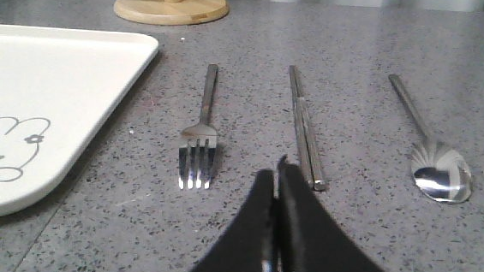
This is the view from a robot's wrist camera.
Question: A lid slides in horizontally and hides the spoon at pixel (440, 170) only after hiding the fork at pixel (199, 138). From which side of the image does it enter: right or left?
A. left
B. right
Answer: A

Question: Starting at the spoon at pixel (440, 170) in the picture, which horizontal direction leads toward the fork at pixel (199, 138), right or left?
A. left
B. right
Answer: A

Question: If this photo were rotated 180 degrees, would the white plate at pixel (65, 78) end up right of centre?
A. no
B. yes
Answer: B

